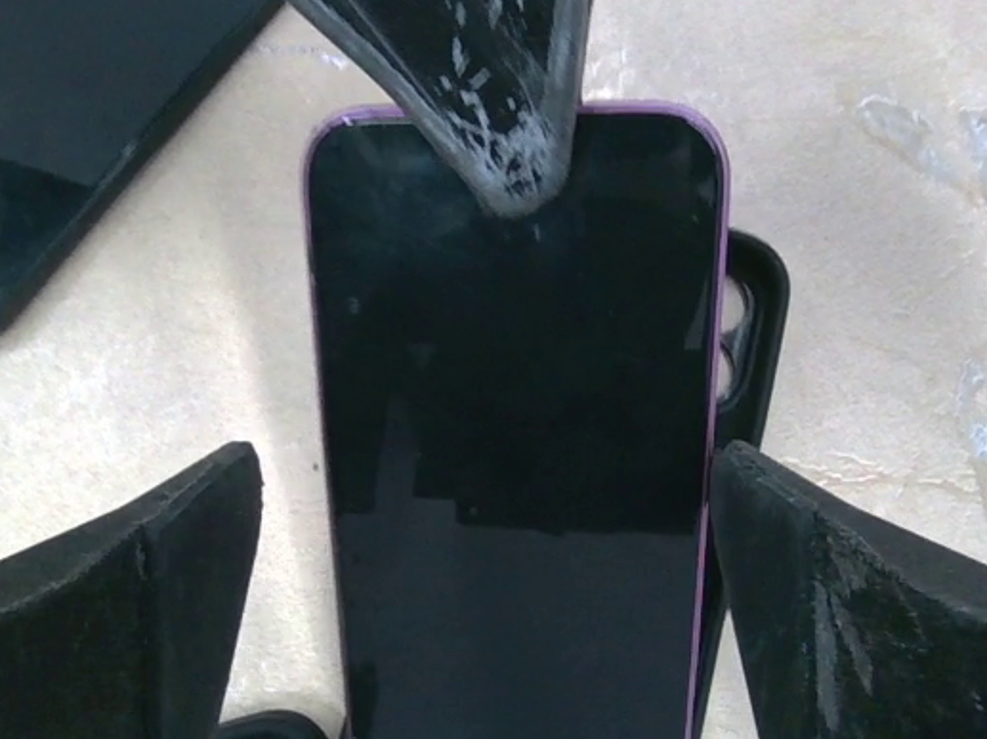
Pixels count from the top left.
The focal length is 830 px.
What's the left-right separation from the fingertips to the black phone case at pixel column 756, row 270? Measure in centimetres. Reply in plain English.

Measured left/right from the fingertips, the black phone case at pixel column 756, row 270 sits 6.7 centimetres right.

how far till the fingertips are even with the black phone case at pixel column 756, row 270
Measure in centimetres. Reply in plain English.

For the fingertips to be even with the black phone case at pixel column 756, row 270, the arm must advance 6.7 centimetres.

